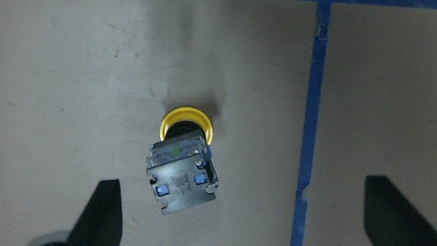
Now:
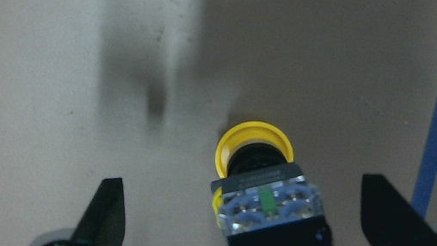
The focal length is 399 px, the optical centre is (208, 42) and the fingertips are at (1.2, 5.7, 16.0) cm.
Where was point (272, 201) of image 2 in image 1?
[178, 150]
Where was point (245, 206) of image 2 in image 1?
[163, 154]
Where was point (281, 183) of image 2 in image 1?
[186, 140]
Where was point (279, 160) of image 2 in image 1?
[191, 129]
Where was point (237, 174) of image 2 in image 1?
[167, 139]
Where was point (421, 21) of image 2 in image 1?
[290, 32]
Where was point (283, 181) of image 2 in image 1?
[187, 139]
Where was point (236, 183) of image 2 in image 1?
[162, 143]
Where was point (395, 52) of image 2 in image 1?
[275, 54]
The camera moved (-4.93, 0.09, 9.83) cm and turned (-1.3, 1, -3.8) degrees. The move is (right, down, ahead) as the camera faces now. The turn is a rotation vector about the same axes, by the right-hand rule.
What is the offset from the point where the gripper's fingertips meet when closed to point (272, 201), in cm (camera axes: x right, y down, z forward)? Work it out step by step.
Match in image 1: (178, 150)
Lens distortion: small
Without the rotation = (178, 150) rotated by (1.3, -1, 3.8) degrees = (164, 138)
Disparity in x = 164 − 272 = -108 px
Pixels from centre = 164 − 208 = -44 px
Depth = (focal length × move right − pixels from centre × move ahead) ÷ disparity = (399 × (-4.93) − (-44) × 9.83) ÷ (-108) = (-1967.07 − (-432.52)) ÷ (-108) = -1534.55 ÷ (-108) = 14.2 cm
Right of the camera = (x − centre x) × depth ÷ focal length = (272 − 208) × 14.2 ÷ 399 = 2.3 cm
Down from the camera = (y − centre y) × depth ÷ focal length = (201 − 42) × 14.2 ÷ 399 = 5.7 cm
From the fingertips = (right, down, depth) − fingertips = (2.3, 5.7, 14.2) − (1.2, 5.7, 16.0) = (1.1, 0.0, -1.8) cm
Between the fingers? yes
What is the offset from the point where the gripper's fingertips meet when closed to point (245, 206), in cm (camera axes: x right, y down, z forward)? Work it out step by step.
Match in image 1: (163, 154)
Lens distortion: small
Without the rotation = (163, 154) rotated by (1.3, -1, 3.8) degrees = (149, 141)
Disparity in x = 149 − 245 = -96 px
Pixels from centre = 149 − 208 = -59 px
Depth = (focal length × move right − pixels from centre × move ahead) ÷ disparity = (399 × (-4.93) − (-59) × 9.83) ÷ (-96) = (-1967.07 − (-579.97)) ÷ (-96) = -1387.1 ÷ (-96) = 14.4 cm
Right of the camera = (x − centre x) × depth ÷ focal length = (245 − 208) × 14.4 ÷ 399 = 1.3 cm
Down from the camera = (y − centre y) × depth ÷ focal length = (206 − 42) × 14.4 ÷ 399 = 5.9 cm
From the fingertips = (right, down, depth) − fingertips = (1.3, 5.9, 14.4) − (1.2, 5.7, 16.0) = (0.1, 0.2, -1.6) cm
Between the fingers? yes
